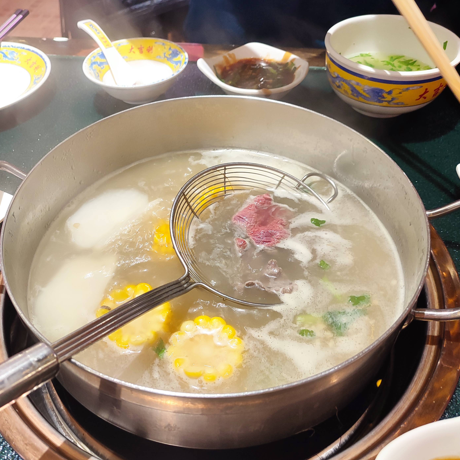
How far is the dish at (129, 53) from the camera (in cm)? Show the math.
Opposite edges: (82, 65), (186, 65)
Real size ≈ 11.5 cm
Size in pixels = 186 - 82 = 104 px
Focal length ≈ 480 px
Distance from the camera = focal length * real size / size in pixels = 480 * 11.5 / 104 = 53.1 cm
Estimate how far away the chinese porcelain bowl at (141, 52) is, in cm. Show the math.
Opposite edges: (82, 64), (187, 64)
Real size ≈ 11.5 cm
Size in pixels = 187 - 82 = 105 px
Distance from the camera = focal length * real size / size in pixels = 480 * 11.5 / 105 = 52.6 cm
